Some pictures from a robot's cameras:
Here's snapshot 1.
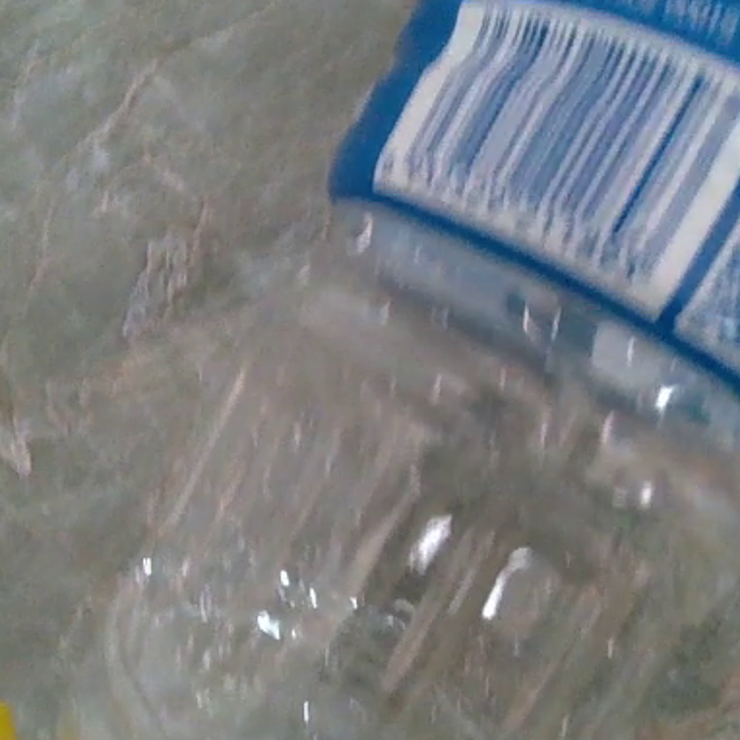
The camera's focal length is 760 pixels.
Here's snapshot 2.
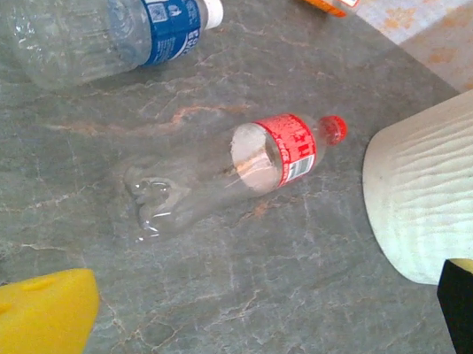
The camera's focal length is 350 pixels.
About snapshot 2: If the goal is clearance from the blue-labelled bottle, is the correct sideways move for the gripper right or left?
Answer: Right.
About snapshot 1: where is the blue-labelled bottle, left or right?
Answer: Right.
